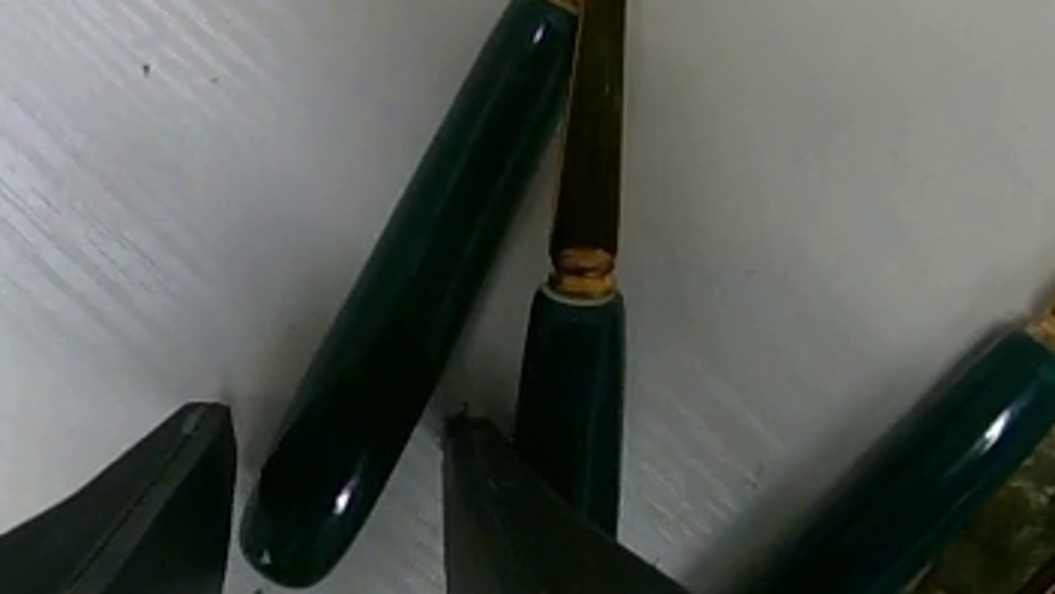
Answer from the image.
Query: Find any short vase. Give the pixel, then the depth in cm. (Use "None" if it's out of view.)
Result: None
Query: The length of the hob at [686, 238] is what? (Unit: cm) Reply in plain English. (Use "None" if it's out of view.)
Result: None
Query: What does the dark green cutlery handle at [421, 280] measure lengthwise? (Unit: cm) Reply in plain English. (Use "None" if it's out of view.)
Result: 8.0 cm.
